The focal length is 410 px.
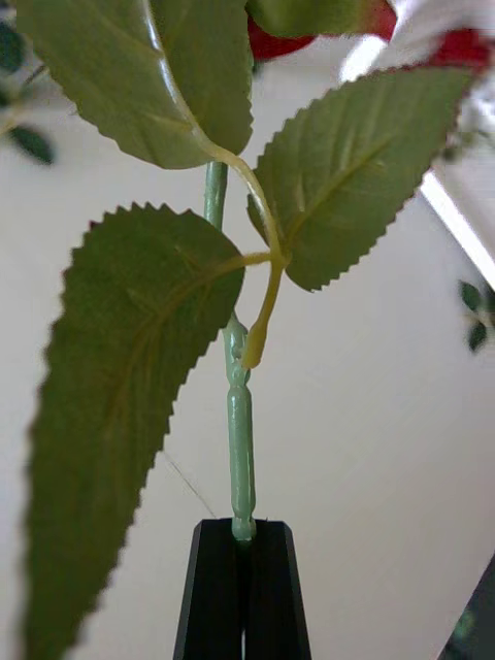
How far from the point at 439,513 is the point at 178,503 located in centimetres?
27.5

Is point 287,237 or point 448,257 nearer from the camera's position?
point 287,237

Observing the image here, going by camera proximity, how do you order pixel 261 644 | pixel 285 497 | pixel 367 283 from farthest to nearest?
pixel 367 283 → pixel 285 497 → pixel 261 644

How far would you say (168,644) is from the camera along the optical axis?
0.959 feet

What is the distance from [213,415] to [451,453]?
0.275 m

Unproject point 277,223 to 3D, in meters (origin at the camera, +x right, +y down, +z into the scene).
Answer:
(0.007, -0.023, 0.087)

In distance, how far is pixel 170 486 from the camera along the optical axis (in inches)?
12.65

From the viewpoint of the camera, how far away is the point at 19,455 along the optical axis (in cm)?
28.7

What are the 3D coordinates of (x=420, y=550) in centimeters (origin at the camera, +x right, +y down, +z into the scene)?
(17.2, 21.7, 39.4)

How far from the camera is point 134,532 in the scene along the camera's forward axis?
0.993ft

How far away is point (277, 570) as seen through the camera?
86 millimetres

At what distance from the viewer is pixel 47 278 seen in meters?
0.326

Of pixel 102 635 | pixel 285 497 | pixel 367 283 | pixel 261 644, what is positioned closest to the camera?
pixel 261 644

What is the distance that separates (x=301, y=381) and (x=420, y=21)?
45.9cm

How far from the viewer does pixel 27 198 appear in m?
0.336

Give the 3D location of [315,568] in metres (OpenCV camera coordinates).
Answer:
(0.060, 0.208, 0.349)

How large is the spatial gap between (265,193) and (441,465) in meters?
0.437

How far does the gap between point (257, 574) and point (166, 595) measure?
0.883 feet

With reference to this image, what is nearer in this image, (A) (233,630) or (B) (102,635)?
(A) (233,630)

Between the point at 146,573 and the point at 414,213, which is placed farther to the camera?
the point at 414,213

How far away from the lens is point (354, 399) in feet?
1.342

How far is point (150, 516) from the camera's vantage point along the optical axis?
310 millimetres

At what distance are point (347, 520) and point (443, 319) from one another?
0.267m
